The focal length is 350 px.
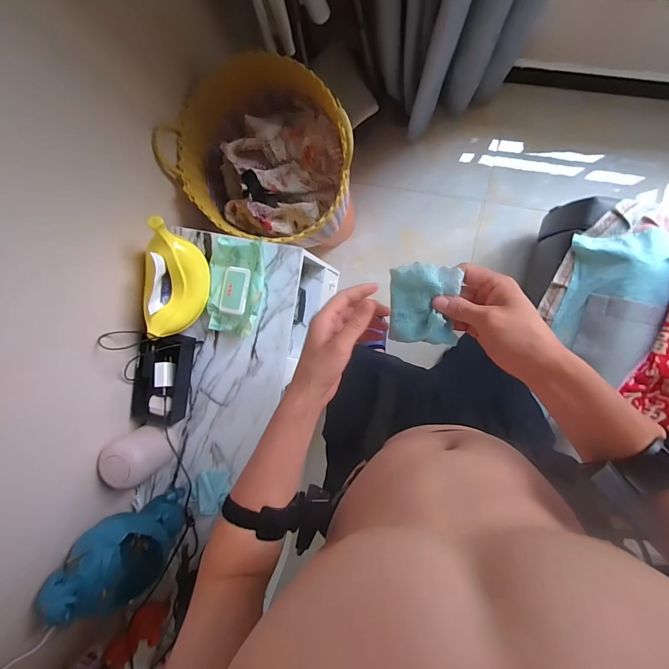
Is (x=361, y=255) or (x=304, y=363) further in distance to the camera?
(x=361, y=255)

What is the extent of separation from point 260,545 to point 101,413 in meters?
0.475

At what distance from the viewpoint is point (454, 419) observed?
1.790 feet

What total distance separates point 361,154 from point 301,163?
683 mm

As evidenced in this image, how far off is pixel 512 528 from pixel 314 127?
857 mm

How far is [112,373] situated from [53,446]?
0.152m

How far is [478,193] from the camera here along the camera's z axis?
140.0cm

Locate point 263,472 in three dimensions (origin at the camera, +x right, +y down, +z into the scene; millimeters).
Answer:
(-80, 156, 390)

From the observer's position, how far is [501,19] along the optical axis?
2.865ft

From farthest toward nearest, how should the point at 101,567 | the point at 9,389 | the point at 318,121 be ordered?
the point at 318,121
the point at 101,567
the point at 9,389

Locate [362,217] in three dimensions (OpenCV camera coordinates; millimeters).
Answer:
(116, -494, 1458)

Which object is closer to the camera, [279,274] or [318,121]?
[279,274]

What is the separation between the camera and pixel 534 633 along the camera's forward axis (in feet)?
0.597

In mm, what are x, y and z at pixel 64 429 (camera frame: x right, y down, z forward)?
(-463, 164, 593)

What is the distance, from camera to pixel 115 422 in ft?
2.331

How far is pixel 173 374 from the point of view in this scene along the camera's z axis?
0.732m

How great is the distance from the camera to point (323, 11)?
2.650ft

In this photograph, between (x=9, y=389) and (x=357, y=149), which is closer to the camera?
(x=9, y=389)

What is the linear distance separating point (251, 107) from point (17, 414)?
2.679 feet

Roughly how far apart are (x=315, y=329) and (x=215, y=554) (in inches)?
10.48

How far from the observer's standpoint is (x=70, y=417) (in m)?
0.600

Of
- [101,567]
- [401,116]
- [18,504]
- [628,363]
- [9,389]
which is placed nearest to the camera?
[9,389]

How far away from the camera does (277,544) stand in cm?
40.5
